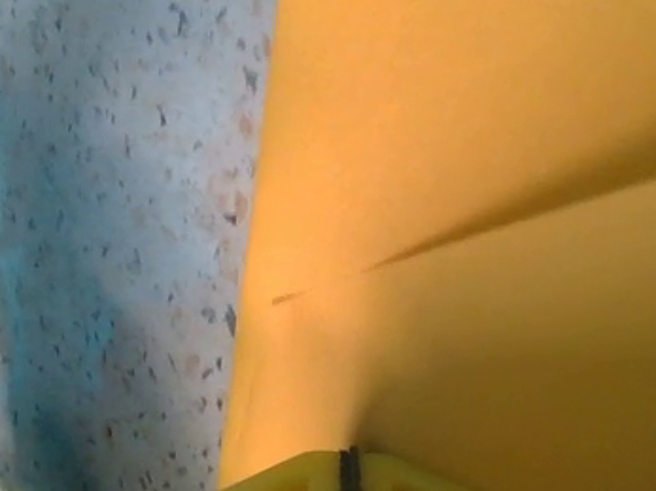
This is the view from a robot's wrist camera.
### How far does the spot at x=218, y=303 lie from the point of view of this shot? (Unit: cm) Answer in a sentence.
It's roughly 11.3 centimetres from the lens.

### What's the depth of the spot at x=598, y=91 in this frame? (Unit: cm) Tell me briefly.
Maybe 6.3 centimetres.

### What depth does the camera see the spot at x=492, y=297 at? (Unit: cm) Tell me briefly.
7.5 centimetres or so.

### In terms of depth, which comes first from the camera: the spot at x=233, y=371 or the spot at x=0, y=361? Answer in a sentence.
It's the spot at x=233, y=371.

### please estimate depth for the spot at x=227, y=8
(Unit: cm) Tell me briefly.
Around 10.0 centimetres.

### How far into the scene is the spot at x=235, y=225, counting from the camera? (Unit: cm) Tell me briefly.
Looks like 10.8 centimetres.

